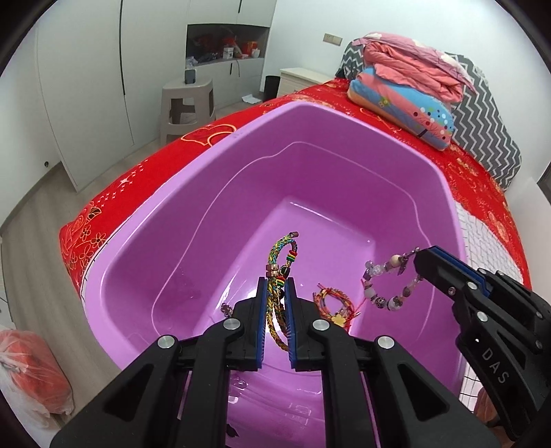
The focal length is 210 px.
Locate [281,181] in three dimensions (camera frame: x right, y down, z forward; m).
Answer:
(0.009, -0.080, 0.339)

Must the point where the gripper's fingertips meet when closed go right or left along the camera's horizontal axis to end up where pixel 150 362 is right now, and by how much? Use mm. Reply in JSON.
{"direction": "left", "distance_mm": 43}

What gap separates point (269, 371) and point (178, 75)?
168.0cm

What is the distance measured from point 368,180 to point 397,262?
0.698ft

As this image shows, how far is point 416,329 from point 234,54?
2281 millimetres

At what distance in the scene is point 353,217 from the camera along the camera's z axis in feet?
1.19

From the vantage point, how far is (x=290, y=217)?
37.1 centimetres

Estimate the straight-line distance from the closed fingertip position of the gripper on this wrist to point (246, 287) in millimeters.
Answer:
164

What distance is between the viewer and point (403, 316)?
187mm

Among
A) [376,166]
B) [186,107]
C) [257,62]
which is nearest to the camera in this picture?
[376,166]

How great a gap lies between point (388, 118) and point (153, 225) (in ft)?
3.84

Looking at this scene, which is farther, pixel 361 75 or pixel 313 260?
pixel 361 75

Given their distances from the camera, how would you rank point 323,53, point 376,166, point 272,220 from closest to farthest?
point 376,166 < point 272,220 < point 323,53

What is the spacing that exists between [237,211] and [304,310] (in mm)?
169

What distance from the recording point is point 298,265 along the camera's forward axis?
317 millimetres

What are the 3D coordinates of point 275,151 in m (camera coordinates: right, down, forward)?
(0.000, -0.103, 0.266)

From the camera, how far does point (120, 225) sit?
0.30m

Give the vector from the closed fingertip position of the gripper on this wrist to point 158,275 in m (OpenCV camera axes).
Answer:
(-0.088, -0.001, 0.008)

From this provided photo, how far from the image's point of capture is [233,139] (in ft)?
0.57

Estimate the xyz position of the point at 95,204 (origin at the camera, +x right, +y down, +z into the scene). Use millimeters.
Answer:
(-371, -52, 315)

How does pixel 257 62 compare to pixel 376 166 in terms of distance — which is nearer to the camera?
pixel 376 166

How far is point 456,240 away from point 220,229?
0.25 m

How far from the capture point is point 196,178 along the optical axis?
0.15 m

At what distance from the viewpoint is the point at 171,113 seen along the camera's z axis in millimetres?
1155

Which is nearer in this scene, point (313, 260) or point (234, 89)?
point (313, 260)

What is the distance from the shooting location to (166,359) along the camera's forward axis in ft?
0.18

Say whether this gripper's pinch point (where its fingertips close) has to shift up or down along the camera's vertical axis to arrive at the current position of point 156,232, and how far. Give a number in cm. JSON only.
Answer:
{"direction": "up", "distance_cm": 3.4}
